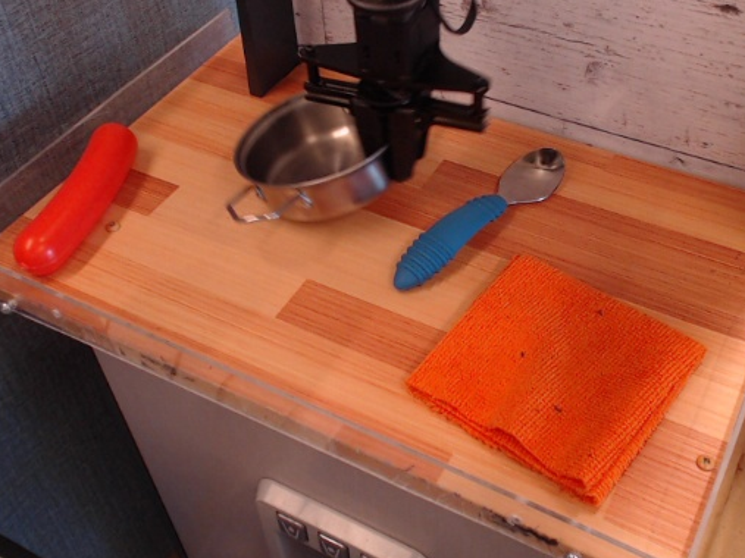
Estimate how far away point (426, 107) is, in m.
0.46
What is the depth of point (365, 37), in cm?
43.4
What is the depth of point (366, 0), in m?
0.41
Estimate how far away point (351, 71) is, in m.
0.45
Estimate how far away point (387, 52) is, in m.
0.44
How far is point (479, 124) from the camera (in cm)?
45.5
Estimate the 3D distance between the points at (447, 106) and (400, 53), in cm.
4.1
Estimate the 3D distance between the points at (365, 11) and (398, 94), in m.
0.06
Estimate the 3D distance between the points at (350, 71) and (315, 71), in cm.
2.8
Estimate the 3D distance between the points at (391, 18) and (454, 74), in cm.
4.6
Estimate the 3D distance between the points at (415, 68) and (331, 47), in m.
0.05
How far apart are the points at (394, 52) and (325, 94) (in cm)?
6.0
